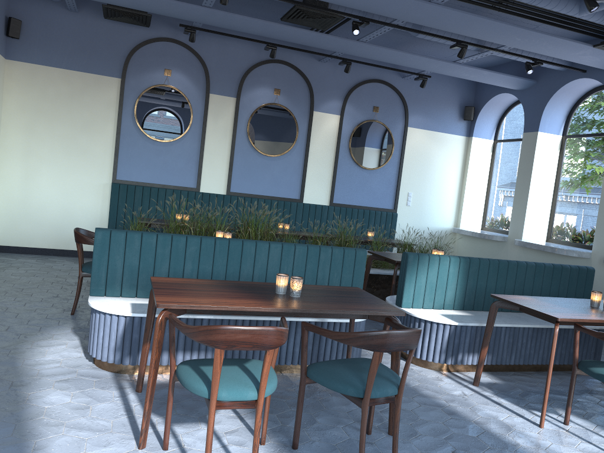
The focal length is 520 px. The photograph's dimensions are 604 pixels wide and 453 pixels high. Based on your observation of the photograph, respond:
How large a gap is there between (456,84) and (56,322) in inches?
305

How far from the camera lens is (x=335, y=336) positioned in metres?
2.62

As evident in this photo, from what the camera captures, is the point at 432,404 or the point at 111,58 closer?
the point at 432,404

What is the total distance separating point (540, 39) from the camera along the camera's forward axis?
601 centimetres

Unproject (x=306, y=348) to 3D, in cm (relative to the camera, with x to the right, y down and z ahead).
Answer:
(2, 66, 280)

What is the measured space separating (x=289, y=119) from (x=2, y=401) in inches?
250

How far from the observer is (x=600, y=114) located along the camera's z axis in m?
7.60

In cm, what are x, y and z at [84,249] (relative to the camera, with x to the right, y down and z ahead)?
(-323, 34, 777)

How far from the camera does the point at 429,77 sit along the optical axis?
8668mm

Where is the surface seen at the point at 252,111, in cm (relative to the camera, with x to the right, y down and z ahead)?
(-78, -183, 834)

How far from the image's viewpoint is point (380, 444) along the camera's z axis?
3032mm

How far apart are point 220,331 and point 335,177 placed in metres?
6.79

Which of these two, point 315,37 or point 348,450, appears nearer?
point 348,450

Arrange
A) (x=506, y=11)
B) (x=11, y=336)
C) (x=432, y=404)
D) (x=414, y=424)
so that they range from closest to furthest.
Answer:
(x=414, y=424) → (x=432, y=404) → (x=11, y=336) → (x=506, y=11)

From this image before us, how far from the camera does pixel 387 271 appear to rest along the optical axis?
668 cm

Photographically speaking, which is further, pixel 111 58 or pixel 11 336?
pixel 111 58

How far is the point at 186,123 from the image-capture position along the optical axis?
8.02 metres

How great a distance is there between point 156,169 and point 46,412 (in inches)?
213

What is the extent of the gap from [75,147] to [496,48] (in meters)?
5.97

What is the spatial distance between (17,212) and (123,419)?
5540mm

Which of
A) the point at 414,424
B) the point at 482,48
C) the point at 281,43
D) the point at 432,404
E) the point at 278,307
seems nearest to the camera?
the point at 278,307

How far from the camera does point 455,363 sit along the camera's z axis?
4426 millimetres

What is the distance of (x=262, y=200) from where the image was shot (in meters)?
8.47
